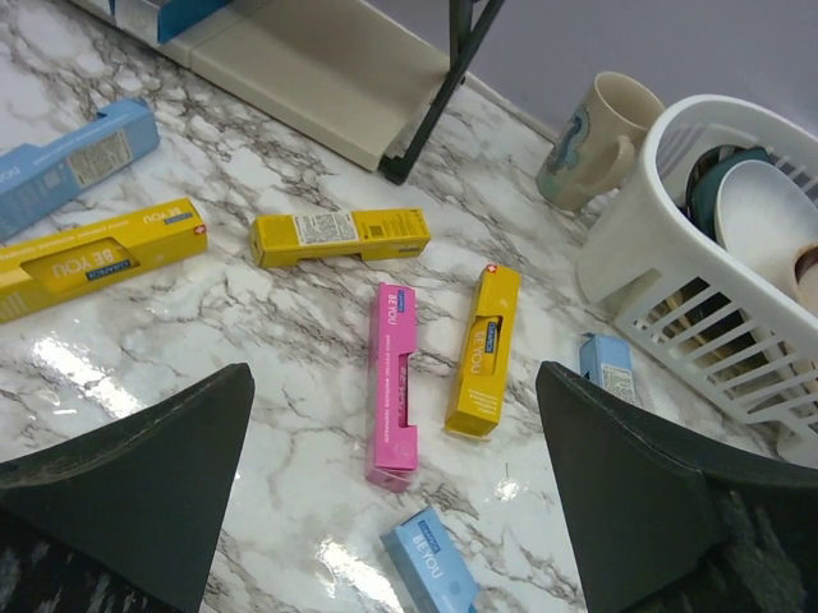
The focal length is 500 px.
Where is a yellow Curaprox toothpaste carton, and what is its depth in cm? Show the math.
Pixel: (60, 267)
Edges: (86, 226), (106, 285)
Size in pixels = sqrt((106 - 86)^2 + (285 - 226)^2) = 62 px
Physical size ≈ 4.7 cm
Depth = focal length * physical size / size in pixels = 500 * 4.7 / 62 = 37.9 cm
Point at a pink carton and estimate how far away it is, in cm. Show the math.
Pixel: (393, 326)
Edges: (391, 285), (391, 489)
Size in pixels = 489 - 285 = 204 px
Physical size ≈ 16.7 cm
Depth = focal length * physical size / size in pixels = 500 * 16.7 / 204 = 40.9 cm
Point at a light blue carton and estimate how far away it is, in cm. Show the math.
Pixel: (436, 575)
Edges: (406, 584), (460, 555)
Size in pixels = sqrt((460 - 406)^2 + (584 - 555)^2) = 61 px
Physical size ≈ 4.4 cm
Depth = focal length * physical size / size in pixels = 500 * 4.4 / 61 = 36.1 cm
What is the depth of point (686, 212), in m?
0.531
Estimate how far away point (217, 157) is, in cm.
49.7
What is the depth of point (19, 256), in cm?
34.9
